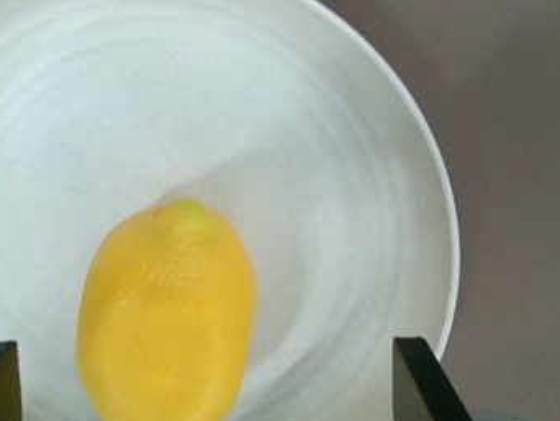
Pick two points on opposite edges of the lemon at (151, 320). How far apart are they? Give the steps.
Actual span ≈ 5.5 cm
Edge pixels: (81, 310), (249, 336)
Apparent span = √((249 − 81)² + (336 − 310)²) = 170 px
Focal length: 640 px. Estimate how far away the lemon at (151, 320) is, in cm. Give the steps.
Distance from the camera = focal length × actual span ÷ apparent span = 640 × 5.5 ÷ 170 = 20.7 cm
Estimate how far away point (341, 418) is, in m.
0.237
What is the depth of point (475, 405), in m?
0.260
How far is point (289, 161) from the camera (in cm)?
23.5
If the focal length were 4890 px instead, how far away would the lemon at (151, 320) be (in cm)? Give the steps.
Distance from the camera = focal length × actual span ÷ apparent span = 4890 × 5.5 ÷ 170 = 158.2 cm
